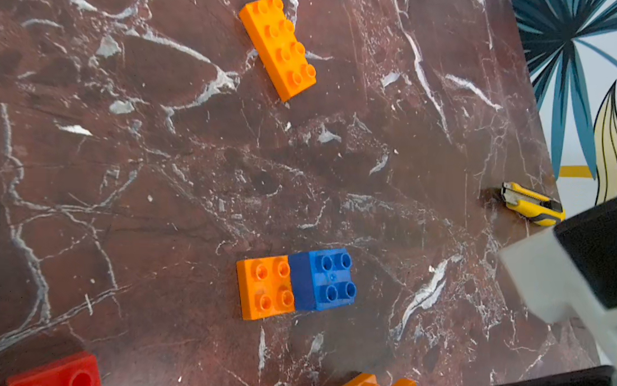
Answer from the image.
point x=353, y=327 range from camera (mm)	272
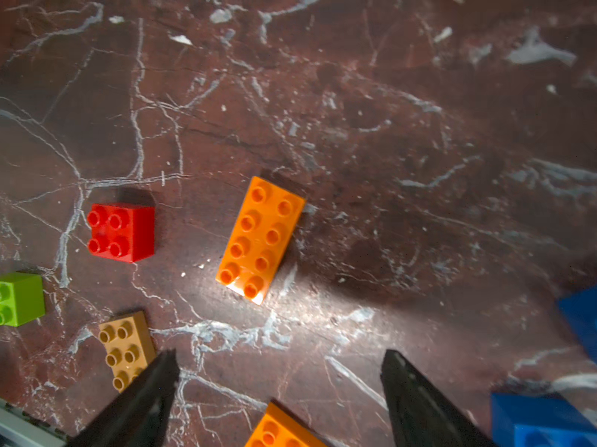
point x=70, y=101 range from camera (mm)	163
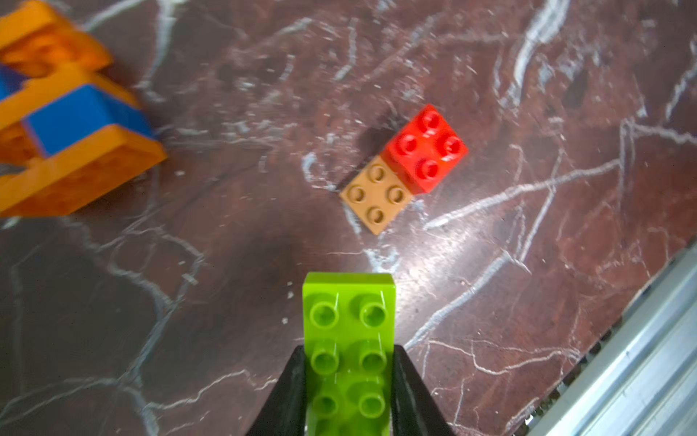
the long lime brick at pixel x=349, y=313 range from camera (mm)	81
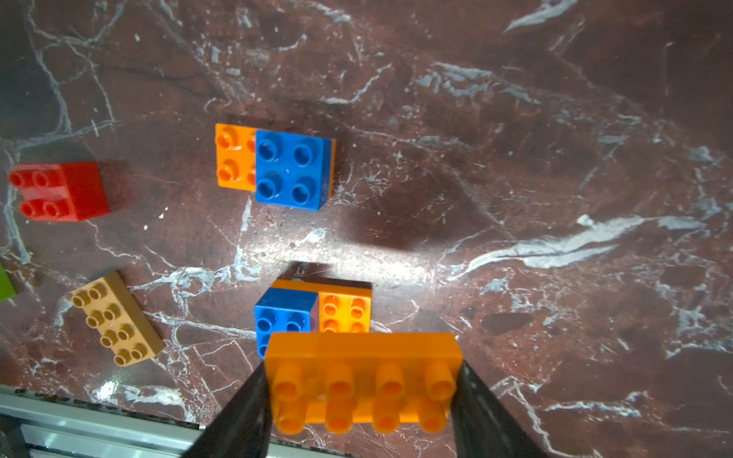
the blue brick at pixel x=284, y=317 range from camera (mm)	144
